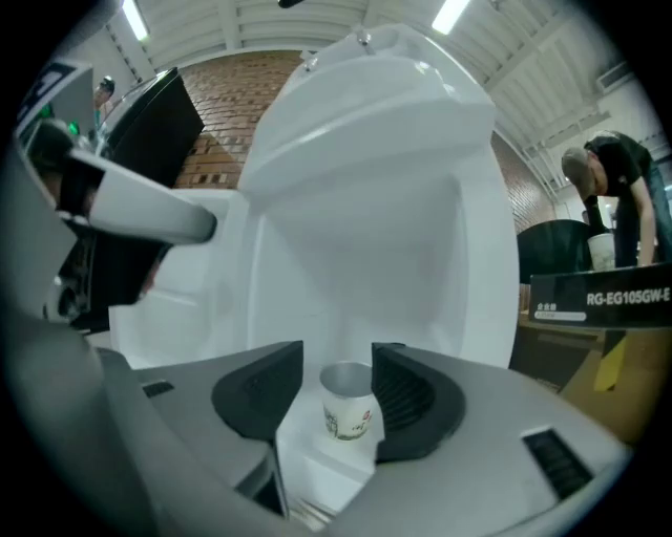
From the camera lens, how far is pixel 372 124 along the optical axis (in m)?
0.107

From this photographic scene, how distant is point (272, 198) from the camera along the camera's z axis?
0.671 feet

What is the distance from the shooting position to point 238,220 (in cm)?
19.8

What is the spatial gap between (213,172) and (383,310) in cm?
88.9

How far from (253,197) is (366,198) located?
0.523ft

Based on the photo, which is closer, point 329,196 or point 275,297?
point 329,196

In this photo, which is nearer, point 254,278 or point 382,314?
point 254,278

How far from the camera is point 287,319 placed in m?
0.239

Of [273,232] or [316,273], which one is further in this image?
[316,273]

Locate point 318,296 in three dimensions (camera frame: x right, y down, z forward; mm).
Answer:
(-34, 63, 300)

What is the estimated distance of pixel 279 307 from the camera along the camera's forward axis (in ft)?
0.751

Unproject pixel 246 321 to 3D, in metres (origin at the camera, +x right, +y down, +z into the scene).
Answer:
(-0.120, 0.077, 0.187)

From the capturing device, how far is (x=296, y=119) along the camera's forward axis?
5.11 inches

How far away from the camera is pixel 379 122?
0.104 metres

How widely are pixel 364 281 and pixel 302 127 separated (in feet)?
0.863

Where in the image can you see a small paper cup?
[348,410]

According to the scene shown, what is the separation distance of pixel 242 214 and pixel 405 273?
28.0 cm

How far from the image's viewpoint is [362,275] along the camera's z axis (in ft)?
1.010
